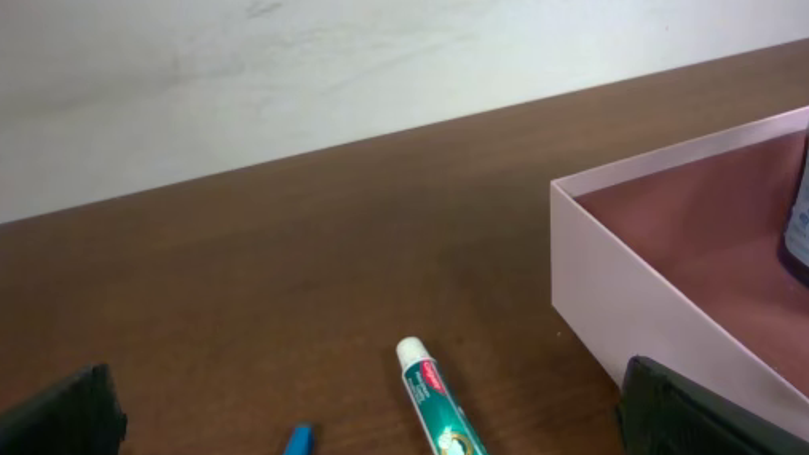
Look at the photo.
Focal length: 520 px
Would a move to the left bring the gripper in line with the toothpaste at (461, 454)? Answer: No.
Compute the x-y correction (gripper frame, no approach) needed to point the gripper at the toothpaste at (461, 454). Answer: It's 42 mm to the right and 136 mm down.
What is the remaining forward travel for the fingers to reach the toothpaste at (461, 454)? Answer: I'd say 93 mm.
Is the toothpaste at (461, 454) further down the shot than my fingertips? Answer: Yes.
